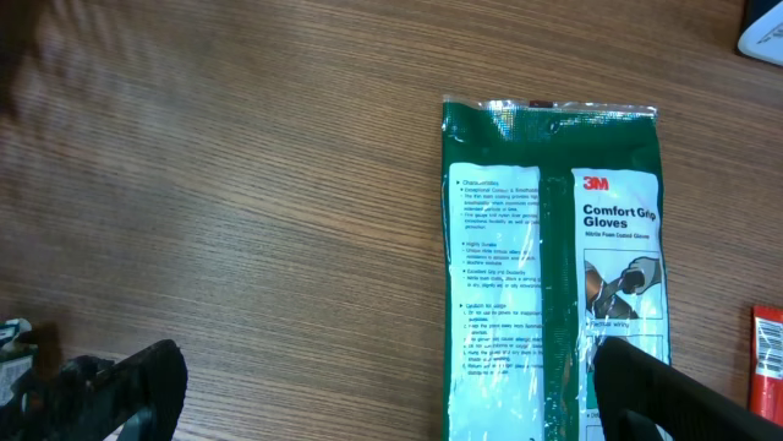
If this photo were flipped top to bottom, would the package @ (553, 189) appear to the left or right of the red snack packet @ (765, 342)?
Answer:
left
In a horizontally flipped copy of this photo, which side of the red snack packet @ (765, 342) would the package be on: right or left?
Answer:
right
